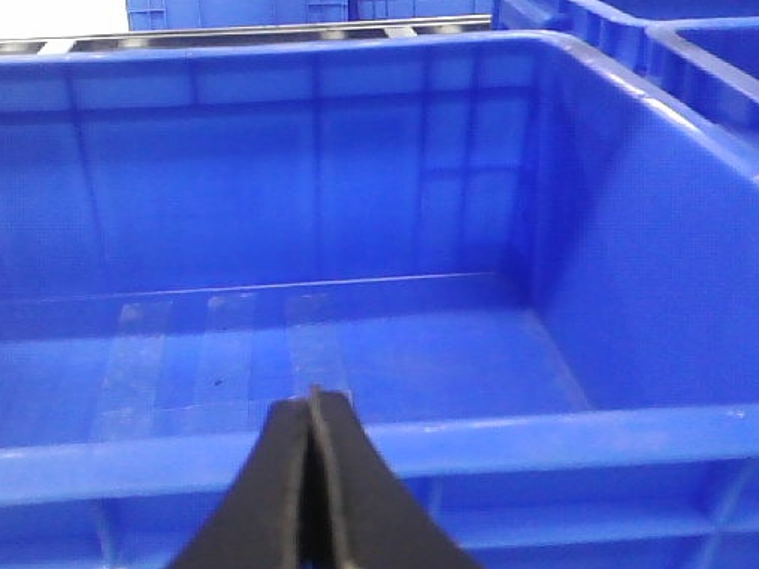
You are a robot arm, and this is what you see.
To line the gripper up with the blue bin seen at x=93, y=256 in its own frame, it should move 12.7 cm left and 9.0 cm down.
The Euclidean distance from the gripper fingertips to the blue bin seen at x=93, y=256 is 36.1 cm.
